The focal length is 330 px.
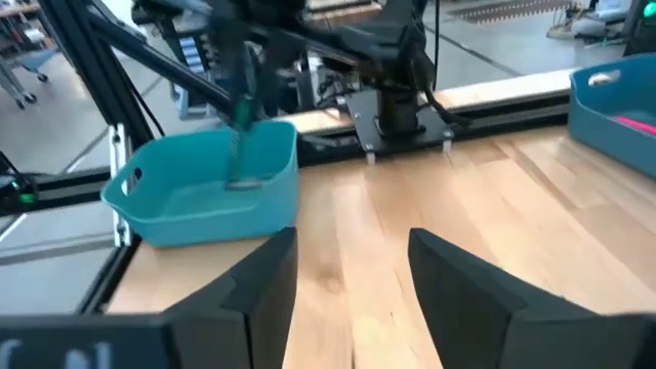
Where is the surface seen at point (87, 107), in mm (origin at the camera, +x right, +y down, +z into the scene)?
(-2542, -810, 3504)

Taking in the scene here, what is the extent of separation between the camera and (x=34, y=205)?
0.484m

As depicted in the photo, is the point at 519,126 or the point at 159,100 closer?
the point at 519,126

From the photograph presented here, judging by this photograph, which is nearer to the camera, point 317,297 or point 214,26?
point 214,26

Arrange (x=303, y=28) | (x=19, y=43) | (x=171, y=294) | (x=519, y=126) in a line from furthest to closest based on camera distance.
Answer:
(x=19, y=43)
(x=519, y=126)
(x=171, y=294)
(x=303, y=28)

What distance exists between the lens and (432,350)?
0.246 m

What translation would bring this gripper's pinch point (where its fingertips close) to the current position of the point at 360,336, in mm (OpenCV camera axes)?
(16, 103, 153)

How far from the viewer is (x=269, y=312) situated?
0.070 metres

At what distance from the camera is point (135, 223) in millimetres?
346

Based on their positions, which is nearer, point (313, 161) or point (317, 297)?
point (317, 297)

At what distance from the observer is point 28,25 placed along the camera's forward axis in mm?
4521

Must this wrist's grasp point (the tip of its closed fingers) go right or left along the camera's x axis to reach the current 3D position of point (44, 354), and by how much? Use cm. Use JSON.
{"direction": "left", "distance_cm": 4.2}

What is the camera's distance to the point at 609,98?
445 mm

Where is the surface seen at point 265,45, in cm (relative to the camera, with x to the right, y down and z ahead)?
(-4.7, -10.8, 25.9)

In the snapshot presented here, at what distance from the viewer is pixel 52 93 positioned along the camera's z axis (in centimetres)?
413.0

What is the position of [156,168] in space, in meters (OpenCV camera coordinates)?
(-0.220, -0.019, 0.427)

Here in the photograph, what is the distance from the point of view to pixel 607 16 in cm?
313.9

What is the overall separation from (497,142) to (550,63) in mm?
3106

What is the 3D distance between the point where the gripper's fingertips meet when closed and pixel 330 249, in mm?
240

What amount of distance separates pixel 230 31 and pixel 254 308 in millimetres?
239

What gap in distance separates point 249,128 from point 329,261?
0.151m

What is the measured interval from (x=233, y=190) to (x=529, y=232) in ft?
1.154

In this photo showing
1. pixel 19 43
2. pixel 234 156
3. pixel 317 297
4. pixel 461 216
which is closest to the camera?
pixel 317 297

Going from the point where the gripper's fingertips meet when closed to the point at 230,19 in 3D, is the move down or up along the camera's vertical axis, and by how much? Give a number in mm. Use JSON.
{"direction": "up", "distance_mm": 140}

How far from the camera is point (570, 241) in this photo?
0.307 metres

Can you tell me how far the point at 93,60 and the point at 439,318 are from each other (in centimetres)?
44.6

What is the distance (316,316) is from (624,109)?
0.500 metres
